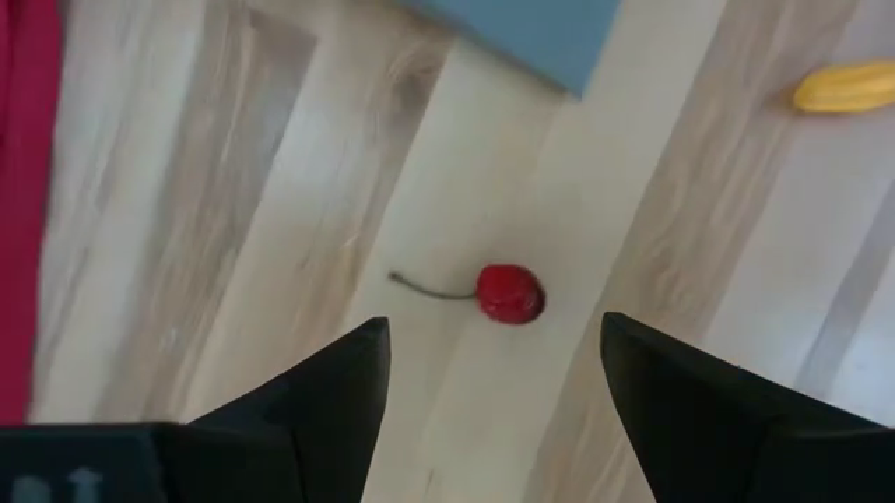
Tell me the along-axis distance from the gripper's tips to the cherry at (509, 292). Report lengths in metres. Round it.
0.05
